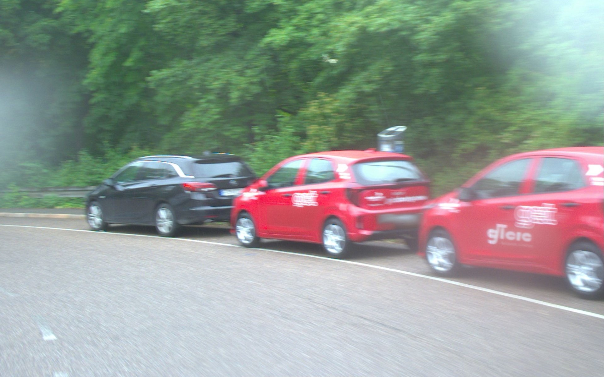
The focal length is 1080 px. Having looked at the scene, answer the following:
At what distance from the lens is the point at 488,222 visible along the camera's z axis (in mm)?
11826

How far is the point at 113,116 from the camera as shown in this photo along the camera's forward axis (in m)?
34.0

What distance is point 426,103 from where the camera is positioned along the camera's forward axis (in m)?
21.4

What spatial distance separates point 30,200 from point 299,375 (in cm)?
2428

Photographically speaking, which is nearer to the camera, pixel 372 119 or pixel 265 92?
pixel 372 119

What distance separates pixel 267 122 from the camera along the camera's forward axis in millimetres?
25314

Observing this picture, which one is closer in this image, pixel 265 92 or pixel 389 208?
pixel 389 208

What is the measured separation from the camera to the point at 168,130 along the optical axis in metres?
32.2

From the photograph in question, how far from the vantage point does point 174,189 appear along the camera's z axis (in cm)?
1931

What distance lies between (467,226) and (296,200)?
4.18 metres

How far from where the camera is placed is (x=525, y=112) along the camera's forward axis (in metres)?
18.4

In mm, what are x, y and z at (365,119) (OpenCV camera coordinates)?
(1395, -1376, 23007)

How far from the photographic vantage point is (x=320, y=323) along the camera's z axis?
391 inches

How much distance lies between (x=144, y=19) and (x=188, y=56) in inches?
75.6

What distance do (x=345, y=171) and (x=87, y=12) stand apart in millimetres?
18128

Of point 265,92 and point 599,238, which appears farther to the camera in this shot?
point 265,92

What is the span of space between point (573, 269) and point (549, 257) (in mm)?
283

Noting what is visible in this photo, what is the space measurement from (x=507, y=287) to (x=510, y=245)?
1.63 ft

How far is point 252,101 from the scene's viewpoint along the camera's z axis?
24.5 metres

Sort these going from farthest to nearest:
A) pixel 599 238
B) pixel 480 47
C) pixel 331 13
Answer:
1. pixel 331 13
2. pixel 480 47
3. pixel 599 238

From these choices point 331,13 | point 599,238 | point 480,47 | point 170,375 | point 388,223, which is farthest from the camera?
point 331,13

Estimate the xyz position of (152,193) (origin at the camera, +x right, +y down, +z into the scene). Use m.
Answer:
(-2.72, 0.17, 19.87)

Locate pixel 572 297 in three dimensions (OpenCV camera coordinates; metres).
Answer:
(2.74, 1.13, 10.82)
